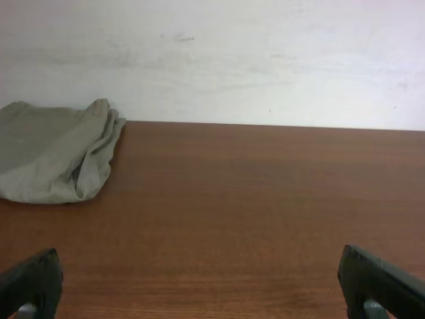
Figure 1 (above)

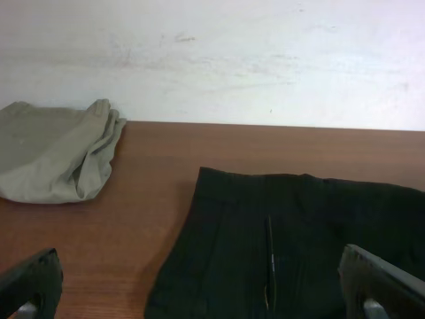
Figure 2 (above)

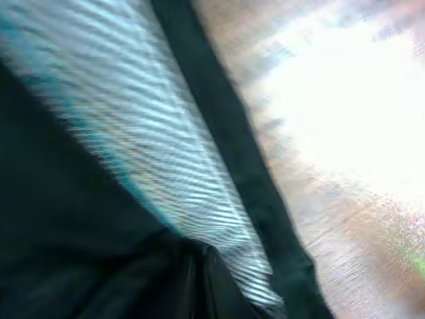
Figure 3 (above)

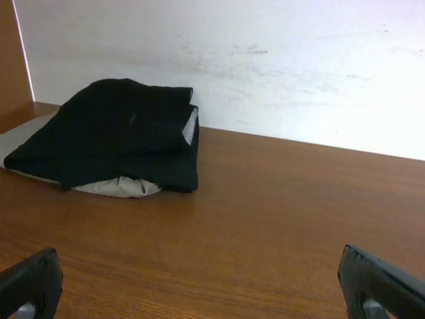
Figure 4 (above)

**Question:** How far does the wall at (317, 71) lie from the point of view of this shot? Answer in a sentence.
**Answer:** Relative to the camera, the wall at (317, 71) sits at a depth of 550 mm.

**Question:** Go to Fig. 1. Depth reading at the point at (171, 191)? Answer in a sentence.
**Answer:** The point at (171, 191) is at a depth of 416 mm.

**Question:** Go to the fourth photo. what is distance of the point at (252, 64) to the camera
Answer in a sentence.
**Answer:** The depth of the point at (252, 64) is 566 mm.

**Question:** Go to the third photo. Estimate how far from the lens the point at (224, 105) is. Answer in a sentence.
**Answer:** The distance from the camera to the point at (224, 105) is 88 mm.

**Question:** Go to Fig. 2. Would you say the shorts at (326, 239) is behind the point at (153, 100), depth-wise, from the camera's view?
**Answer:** No

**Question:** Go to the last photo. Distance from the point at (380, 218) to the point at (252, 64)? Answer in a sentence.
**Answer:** The point at (380, 218) lies at a distance from the point at (252, 64) of about 350 mm.

